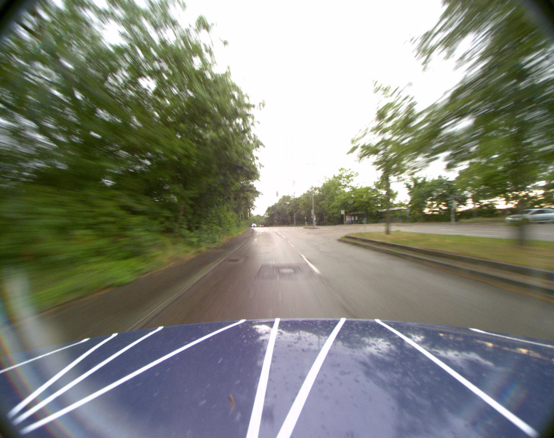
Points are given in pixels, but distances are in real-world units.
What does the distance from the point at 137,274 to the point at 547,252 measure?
12.2m

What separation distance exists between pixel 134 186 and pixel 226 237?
24.2 feet

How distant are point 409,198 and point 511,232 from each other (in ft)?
121

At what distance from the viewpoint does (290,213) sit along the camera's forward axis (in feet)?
254

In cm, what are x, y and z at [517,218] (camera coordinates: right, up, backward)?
(683, 8, -555)

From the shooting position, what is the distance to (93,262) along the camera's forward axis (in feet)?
16.6

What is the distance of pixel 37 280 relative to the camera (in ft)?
12.3

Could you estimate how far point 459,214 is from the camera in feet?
97.5

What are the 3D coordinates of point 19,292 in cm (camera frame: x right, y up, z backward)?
(-445, -123, -336)

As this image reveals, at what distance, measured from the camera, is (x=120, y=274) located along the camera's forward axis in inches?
193

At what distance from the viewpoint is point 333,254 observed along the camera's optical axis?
32.7ft

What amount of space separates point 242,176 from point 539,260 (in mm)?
10469

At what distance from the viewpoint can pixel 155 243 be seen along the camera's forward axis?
6917 mm

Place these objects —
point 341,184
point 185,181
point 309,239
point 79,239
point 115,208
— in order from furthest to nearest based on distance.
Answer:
point 341,184, point 309,239, point 185,181, point 115,208, point 79,239

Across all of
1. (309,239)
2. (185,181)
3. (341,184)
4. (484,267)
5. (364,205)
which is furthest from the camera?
(341,184)

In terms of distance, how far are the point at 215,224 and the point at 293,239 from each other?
25.1 feet

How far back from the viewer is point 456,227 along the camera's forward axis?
2385 cm

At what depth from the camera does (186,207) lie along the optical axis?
988 cm

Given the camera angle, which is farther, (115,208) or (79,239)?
(115,208)

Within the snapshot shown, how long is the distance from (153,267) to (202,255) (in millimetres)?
3283

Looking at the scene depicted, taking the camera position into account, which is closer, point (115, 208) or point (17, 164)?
point (17, 164)

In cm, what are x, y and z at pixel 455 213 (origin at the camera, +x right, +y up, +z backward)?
(2708, 122, -2975)
